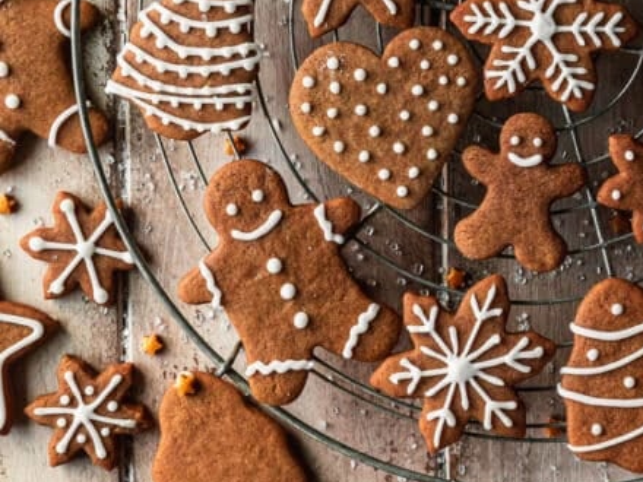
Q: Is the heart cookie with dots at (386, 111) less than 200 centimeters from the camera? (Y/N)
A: Y
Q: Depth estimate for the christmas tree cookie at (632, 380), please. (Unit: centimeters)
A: 73.6 centimeters
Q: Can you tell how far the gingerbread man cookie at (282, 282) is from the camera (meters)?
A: 0.738 meters
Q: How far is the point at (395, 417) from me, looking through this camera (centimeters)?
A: 76.8 centimeters
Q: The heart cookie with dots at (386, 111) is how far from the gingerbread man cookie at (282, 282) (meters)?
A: 0.065 meters
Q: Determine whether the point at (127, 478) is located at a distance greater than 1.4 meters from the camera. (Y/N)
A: N
